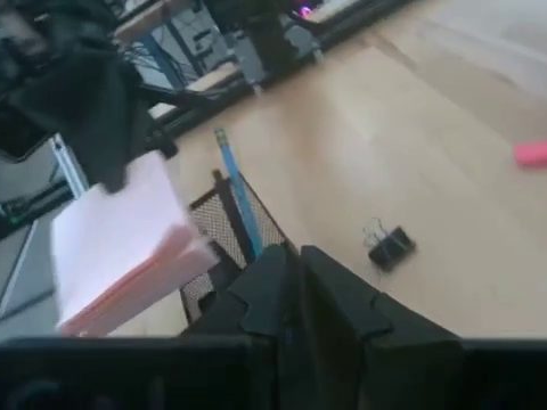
Should the camera pan left to bring the black binder clip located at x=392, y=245 to the centre of the shot?
A) no
B) yes
-> A
Turning the image 90 degrees counterclockwise, in which half would the black binder clip land, top or bottom?
A) top
B) bottom
-> A
